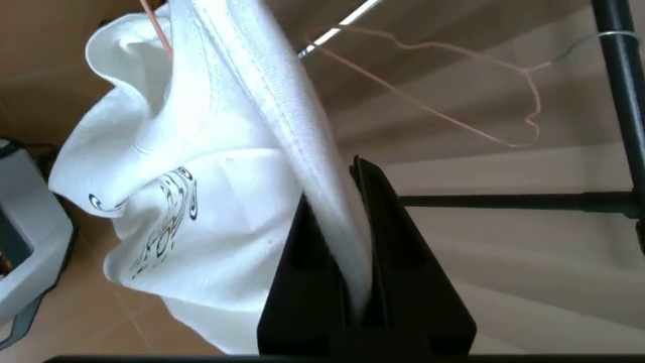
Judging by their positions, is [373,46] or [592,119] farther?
[373,46]

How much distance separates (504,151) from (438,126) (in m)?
0.178

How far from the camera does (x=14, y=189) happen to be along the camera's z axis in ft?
2.577

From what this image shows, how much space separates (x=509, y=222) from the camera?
749mm

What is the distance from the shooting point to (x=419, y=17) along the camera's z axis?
0.715 metres

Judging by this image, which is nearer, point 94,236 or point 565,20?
point 565,20

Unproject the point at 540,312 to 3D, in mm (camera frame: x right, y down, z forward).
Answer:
(523, 315, 766)

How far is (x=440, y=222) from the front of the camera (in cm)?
93.2

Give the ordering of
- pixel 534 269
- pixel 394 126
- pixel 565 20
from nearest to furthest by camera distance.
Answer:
1. pixel 565 20
2. pixel 534 269
3. pixel 394 126

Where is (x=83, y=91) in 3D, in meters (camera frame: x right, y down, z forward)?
(-0.795, -0.297, 1.065)

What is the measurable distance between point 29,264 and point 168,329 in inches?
21.94

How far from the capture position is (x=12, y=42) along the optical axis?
3.192 feet

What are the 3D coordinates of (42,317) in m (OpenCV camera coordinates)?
(-0.892, 0.437, 1.016)

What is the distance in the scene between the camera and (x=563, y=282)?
0.697m

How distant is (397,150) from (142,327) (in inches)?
42.80

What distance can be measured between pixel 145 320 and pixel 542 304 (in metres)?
1.248

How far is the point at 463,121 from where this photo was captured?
29.81 inches

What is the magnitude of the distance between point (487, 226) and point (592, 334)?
29.8 centimetres

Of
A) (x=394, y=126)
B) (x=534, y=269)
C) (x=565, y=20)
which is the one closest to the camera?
(x=565, y=20)

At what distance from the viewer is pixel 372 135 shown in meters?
1.042

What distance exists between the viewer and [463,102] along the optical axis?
73.8 cm

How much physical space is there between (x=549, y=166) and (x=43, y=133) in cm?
138.3
